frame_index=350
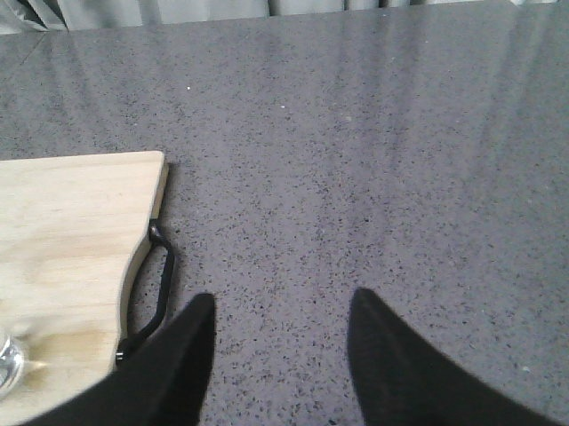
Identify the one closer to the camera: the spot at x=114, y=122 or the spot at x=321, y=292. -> The spot at x=321, y=292.
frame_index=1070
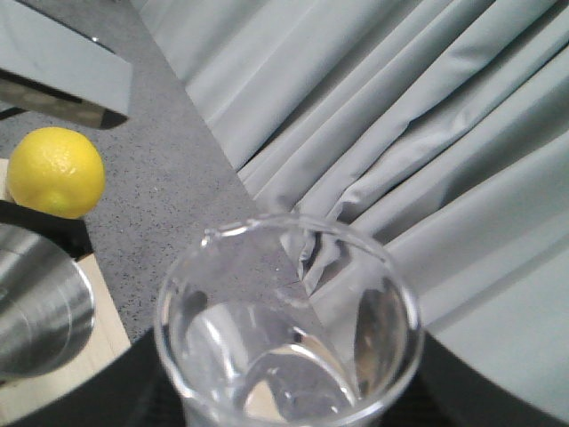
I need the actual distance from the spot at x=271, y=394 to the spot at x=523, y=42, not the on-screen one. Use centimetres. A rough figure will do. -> 54 centimeters.
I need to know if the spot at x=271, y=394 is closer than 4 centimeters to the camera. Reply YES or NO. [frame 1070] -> NO.
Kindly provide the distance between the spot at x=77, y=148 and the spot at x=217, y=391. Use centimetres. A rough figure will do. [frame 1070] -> 27 centimeters.
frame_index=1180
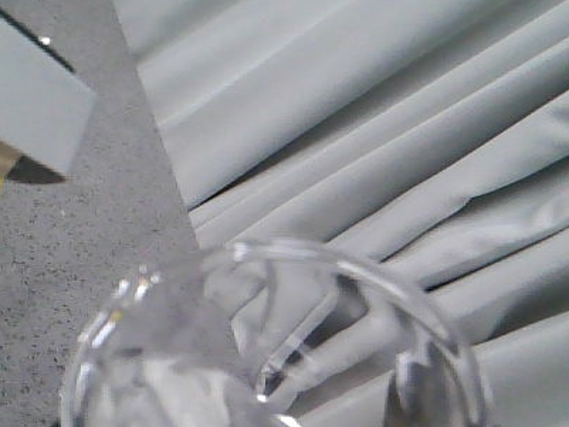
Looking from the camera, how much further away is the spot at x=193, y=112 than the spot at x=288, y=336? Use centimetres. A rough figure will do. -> 60 centimeters.
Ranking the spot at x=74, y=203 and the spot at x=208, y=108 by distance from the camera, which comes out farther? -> The spot at x=208, y=108.
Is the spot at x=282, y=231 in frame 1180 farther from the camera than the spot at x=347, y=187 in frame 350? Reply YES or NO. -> YES.
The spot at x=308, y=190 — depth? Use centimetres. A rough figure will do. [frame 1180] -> 63 centimeters.
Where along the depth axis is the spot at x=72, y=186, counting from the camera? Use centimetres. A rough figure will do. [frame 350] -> 36 centimeters.
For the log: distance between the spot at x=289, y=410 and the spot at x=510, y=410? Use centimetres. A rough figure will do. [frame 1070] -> 5 centimeters.
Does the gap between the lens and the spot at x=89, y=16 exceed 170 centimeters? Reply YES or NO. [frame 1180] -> NO.
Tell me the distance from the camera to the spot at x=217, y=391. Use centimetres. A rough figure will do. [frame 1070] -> 10 centimeters.
